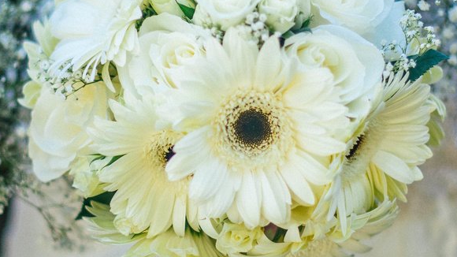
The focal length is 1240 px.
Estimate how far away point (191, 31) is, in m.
0.704
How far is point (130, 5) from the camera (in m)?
0.720
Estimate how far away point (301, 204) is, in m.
0.718
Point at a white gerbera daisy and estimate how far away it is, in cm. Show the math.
Location: (257, 132)
Edge pixels: (249, 225), (265, 41)
Size in the image = sqrt((265 - 249)**2 + (225 - 41)**2) = 185 px
Actual size ~ 10.3 cm
Depth = focal length * actual size / size in the image = 1240 * 10.3 / 185 = 69.0 cm
